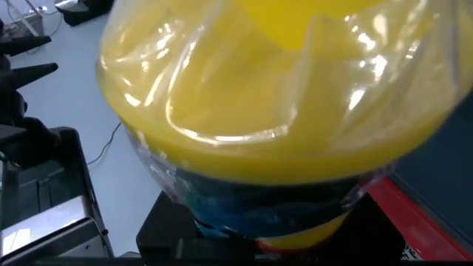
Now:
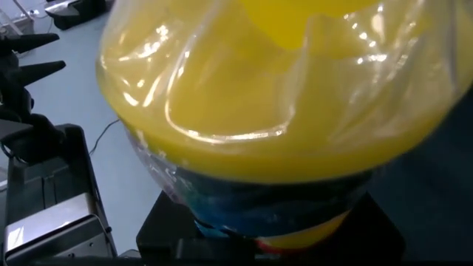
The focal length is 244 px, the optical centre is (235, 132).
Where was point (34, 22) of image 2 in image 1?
[43, 18]
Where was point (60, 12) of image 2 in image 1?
[69, 8]
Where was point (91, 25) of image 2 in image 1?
[99, 21]
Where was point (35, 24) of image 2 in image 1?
[44, 21]
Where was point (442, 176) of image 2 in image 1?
out of view
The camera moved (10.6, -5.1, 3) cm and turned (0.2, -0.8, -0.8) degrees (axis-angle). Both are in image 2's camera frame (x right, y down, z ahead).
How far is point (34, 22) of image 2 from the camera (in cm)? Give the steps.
Same point in image 1: (43, 18)
Lens distortion: small
With the camera's turn undone = (43, 18) rotated by (-0.2, 0.8, 0.8) degrees = (50, 18)
Parallax in x = 50 − 34 = 16 px
Pixels from centre = 50 − 235 = -185 px
Depth = (focal length × move right − pixels from centre × move ahead) ÷ parallax = (244 × 10.6 − (-185) × 3) ÷ 16 = (2586.4 − (-555)) ÷ 16 = 3141.4 ÷ 16 = 196.3 cm
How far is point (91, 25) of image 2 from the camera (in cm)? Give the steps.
Same point in image 1: (99, 21)
Lens distortion: small
With the camera's turn undone = (99, 21) rotated by (-0.2, 0.8, 0.8) degrees = (105, 21)
Parallax in x = 105 − 91 = 14 px
Pixels from centre = 105 − 235 = -130 px
Depth = (focal length × move right − pixels from centre × move ahead) ÷ parallax = (244 × 10.6 − (-130) × 3) ÷ 14 = (2586.4 − (-390)) ÷ 14 = 2976.4 ÷ 14 = 212.6 cm
